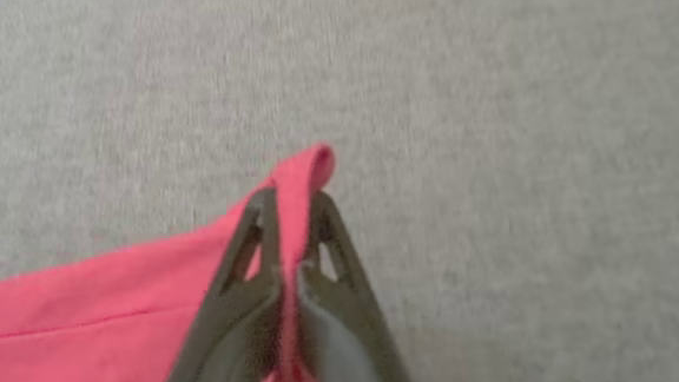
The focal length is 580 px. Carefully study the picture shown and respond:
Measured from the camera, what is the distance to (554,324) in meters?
0.134

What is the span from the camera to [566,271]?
0.455 feet

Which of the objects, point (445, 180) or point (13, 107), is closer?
point (445, 180)

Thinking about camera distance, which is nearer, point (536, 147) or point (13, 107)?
point (536, 147)

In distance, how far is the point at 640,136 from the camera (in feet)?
0.489

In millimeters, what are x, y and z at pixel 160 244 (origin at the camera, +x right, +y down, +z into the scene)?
(-47, 14, 149)

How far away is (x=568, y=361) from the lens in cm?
13.2

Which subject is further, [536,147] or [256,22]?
[256,22]

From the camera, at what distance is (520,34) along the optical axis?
16.6cm

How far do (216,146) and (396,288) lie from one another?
0.064 m

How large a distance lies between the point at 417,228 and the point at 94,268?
3.30 inches

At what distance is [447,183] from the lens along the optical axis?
15.0cm

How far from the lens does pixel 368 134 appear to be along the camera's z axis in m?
0.158

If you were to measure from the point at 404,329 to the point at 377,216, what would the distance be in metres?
0.028

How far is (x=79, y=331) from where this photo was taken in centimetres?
14.2

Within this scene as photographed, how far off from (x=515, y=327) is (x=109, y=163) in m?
0.117

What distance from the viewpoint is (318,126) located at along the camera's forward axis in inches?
6.35

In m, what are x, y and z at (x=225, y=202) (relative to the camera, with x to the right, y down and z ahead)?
(-0.031, 0.003, 0.156)

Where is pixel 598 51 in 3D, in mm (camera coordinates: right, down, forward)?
(69, -38, 160)

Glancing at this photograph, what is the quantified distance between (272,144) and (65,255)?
0.065 m

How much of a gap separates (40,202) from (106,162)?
22 millimetres
